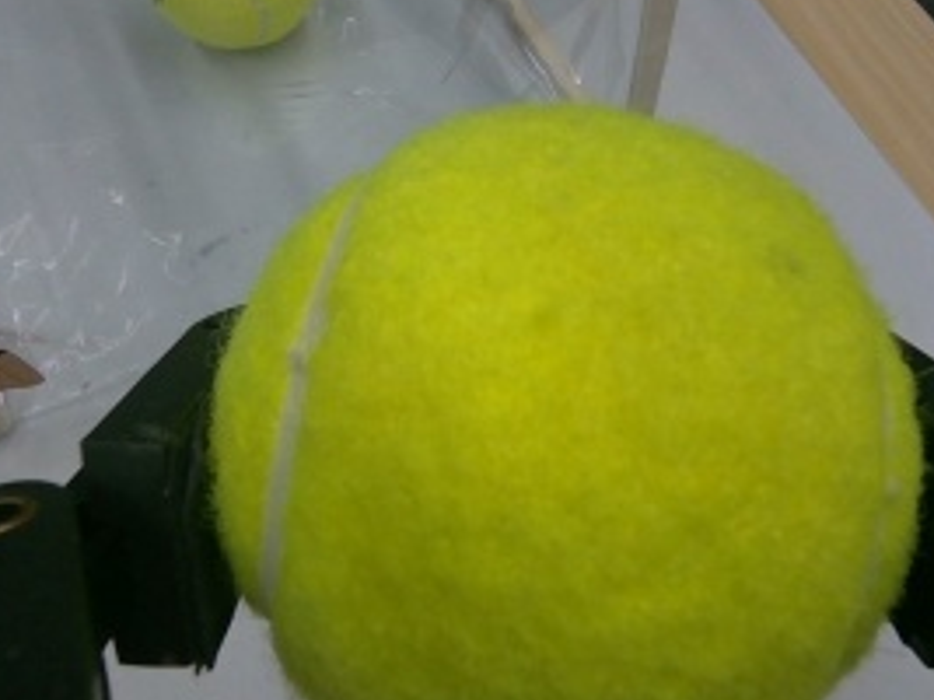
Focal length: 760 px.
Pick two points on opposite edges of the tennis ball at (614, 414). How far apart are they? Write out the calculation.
Actual size ≈ 6.0 cm
Edges: (215, 414), (914, 414)
Size in pixels = 914 − 215 = 699 px
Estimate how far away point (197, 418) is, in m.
0.074
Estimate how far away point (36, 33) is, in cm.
30.9
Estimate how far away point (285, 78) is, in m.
0.308
